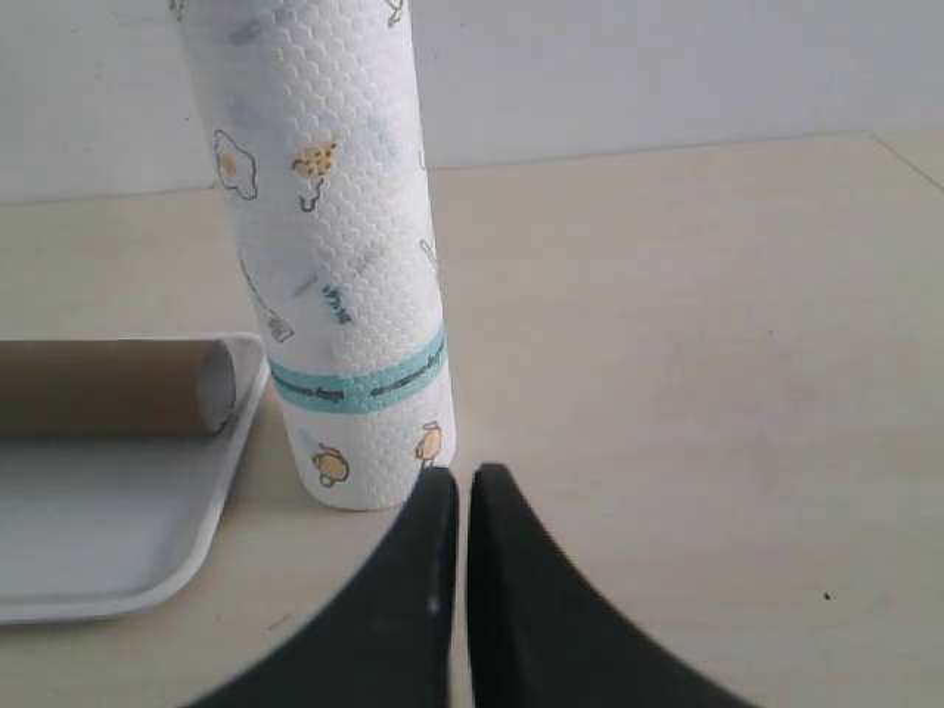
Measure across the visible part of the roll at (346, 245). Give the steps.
True span ≈ 7.7 cm
Endpoints: (238, 258), (432, 236)
Span in the image = √((432 − 238)² + (258 − 236)²) = 195 px
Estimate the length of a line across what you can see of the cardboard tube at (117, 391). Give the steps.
True span ≈ 5.0 cm
Endpoints: (117, 341), (118, 434)
Span in the image = √((118 − 117)² + (434 − 341)²) = 93 px
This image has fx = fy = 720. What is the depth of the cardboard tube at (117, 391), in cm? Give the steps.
Depth = focal length × true span ÷ span in the image = 720 × 5.0 ÷ 93 = 38.7 cm
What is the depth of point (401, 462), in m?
0.335
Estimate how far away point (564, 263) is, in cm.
52.2
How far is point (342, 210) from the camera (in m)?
0.263
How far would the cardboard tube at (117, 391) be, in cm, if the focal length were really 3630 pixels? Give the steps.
Depth = focal length × true span ÷ span in the image = 3630 × 5.0 ÷ 93 = 195.2 cm
